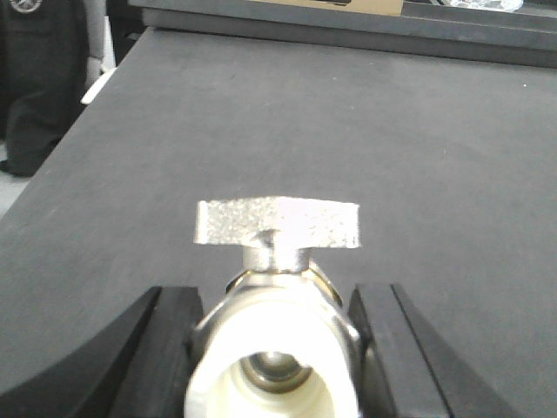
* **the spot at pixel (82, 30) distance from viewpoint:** 106 centimetres
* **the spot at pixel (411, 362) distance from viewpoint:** 8 centimetres
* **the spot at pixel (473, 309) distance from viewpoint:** 42 centimetres
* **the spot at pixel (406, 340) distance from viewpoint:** 9 centimetres
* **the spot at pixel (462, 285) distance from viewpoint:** 44 centimetres
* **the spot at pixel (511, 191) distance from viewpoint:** 59 centimetres
